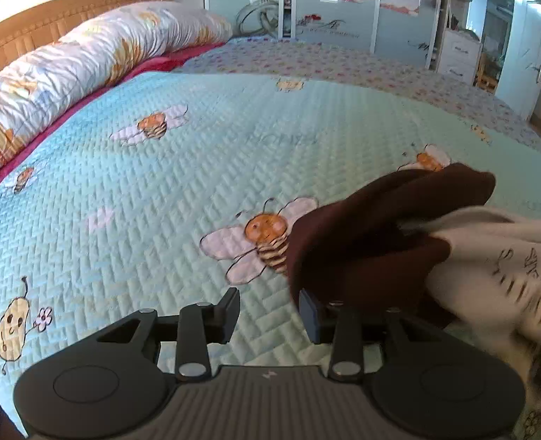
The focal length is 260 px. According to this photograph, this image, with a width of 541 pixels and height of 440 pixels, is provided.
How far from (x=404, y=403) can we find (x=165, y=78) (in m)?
0.896

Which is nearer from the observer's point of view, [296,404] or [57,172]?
[296,404]

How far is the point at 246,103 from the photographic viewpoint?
1.761ft

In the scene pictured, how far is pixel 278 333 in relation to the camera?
210 mm

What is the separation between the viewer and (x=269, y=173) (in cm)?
36.3

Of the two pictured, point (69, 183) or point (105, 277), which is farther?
point (69, 183)

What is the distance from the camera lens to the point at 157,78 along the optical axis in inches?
27.41

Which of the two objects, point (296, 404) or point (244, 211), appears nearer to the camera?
point (296, 404)

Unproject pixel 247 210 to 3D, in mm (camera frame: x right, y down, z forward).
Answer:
(-28, -12, 315)

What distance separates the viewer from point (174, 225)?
298 mm

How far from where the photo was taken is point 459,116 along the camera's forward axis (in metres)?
0.601

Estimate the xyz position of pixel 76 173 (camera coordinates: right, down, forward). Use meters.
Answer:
(-0.352, -0.087, 0.374)

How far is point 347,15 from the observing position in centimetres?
157.0

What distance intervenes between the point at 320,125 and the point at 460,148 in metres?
0.330

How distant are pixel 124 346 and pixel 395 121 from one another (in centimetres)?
60.4

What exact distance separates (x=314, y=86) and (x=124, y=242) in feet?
1.956

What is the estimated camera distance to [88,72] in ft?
1.660

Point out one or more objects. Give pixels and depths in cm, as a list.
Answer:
- wardrobe door [329, 27]: 168.7 cm
